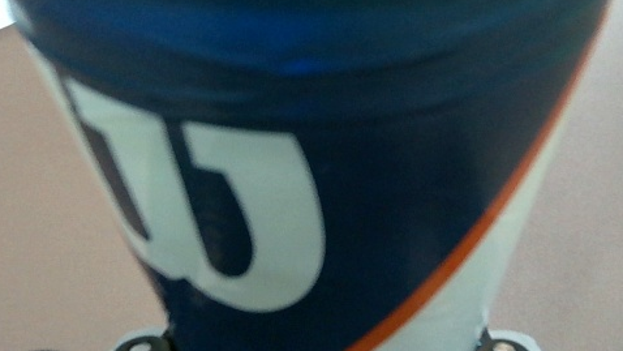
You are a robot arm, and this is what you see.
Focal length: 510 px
<question>Where do I need to move, side to side and up and down, to be pointing at the can at (338,198)? Answer in a sentence.</question>
<answer>The offset is 0.7 cm right and 6.2 cm up.</answer>
